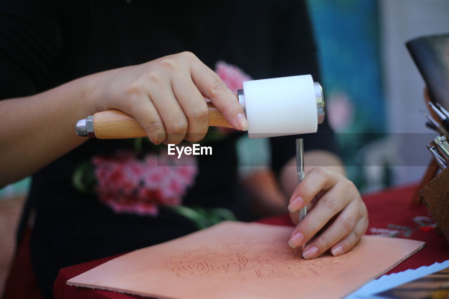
<question>How much is the width of the mallet seen at <255, 102>? I need it in millimetres.</question>
<answer>approximately 53 millimeters</answer>
<question>How far from the camera would you say the leather work surface seen at <245, 265> is? I need it in millimetres.</question>
<answer>approximately 453 millimeters</answer>
<question>length the metal craft tool seen at <300, 175> please
I need it in millimetres.</question>
<answer>approximately 116 millimeters</answer>
<question>Camera distance of the mallet seen at <255, 102>? I need it in millimetres.</question>
<answer>approximately 433 millimeters</answer>
<question>Determine whether the metal craft tool seen at <300, 175> is narrower than 20 millimeters.</question>
<answer>yep</answer>
<question>Measure longest side of the leather work surface seen at <245, 265>. I need it in millimetres.</question>
<answer>approximately 343 millimeters</answer>
<question>Please, the length of the mallet seen at <255, 102>? I need it in millimetres.</question>
<answer>approximately 234 millimeters</answer>
